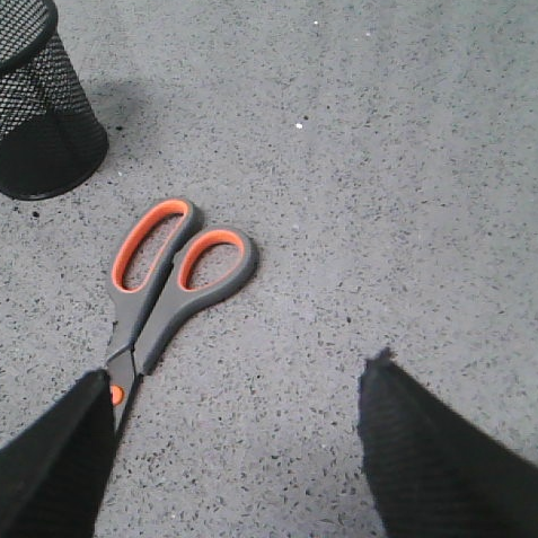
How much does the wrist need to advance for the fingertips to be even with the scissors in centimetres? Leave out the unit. 16.2
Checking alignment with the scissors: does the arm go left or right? left
